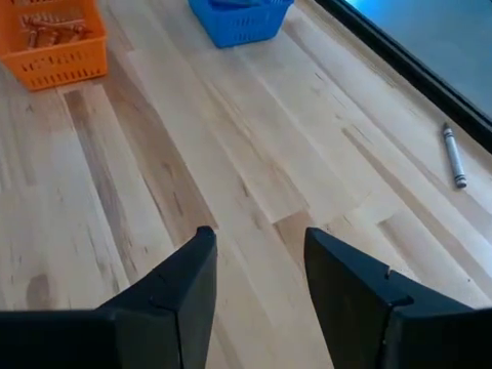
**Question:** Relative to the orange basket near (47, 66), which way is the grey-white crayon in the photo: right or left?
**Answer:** right

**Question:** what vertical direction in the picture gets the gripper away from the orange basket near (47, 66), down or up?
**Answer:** down

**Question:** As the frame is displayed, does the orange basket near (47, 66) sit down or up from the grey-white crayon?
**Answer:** up

